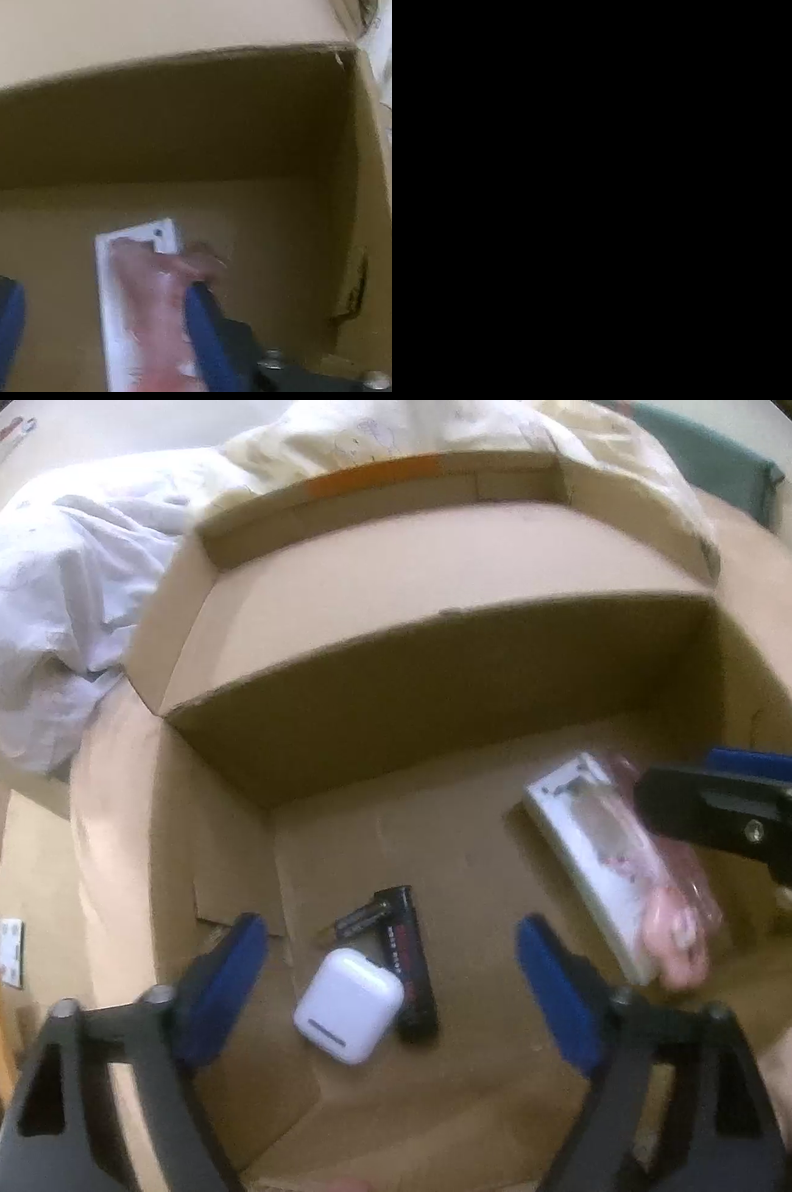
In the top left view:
> Between the cardboard box located at (372, 201) and the white packet located at (117, 338), what's closest to the camera?
the cardboard box
> I'd like to know how much farther pixel (266, 336) is than pixel (251, 78) from where the camera is. In cm, please.
4.6cm
> If I drew a straight line from the cardboard box located at (372, 201) to the white packet located at (117, 338), how long would it be? In cm, please.
13.2cm
> Guess how far pixel (134, 89) is from the lens. In cm, please.
13.7cm
> Give me the depth of pixel (276, 136). In cm, please.
16.3cm
> what is distance of pixel (338, 241) to the camera
In cm, please.
16.6cm
> Check if pixel (286, 96) is closer to camera than pixel (207, 366).
no
